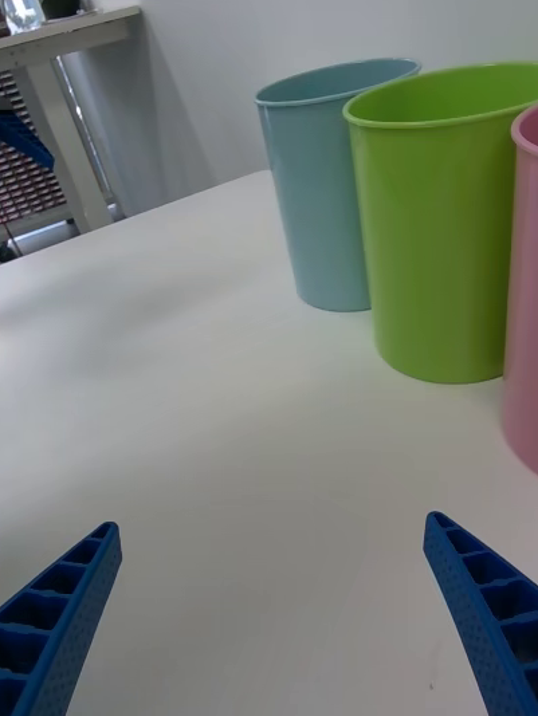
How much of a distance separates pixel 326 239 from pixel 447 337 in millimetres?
173

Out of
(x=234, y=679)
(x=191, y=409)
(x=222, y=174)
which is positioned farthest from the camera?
(x=222, y=174)

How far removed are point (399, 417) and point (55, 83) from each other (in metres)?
1.647

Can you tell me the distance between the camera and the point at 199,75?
1.320 meters

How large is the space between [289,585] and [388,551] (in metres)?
0.069

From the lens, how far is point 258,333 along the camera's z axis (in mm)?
591

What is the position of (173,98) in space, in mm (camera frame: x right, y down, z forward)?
(-273, -743, 1536)

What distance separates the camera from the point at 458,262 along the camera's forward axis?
0.387 metres

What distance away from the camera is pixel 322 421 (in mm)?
455

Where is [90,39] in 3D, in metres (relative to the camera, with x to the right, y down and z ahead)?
(-0.517, -0.923, 1.556)

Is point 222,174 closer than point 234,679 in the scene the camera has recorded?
No

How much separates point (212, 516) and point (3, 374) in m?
0.372

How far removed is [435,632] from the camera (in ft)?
0.966

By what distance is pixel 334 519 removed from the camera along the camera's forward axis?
1.219 feet

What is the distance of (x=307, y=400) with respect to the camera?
0.482 meters

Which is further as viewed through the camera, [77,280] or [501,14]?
[77,280]

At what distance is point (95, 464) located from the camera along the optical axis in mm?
467

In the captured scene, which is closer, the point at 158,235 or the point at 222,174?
the point at 158,235

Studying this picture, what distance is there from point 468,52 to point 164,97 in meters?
1.204

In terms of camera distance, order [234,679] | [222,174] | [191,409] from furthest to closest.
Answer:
1. [222,174]
2. [191,409]
3. [234,679]

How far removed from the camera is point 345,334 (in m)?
0.555

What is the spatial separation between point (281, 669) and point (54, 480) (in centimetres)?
26.7

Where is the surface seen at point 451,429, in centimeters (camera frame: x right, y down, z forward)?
(14.6, 5.7, 41.8)
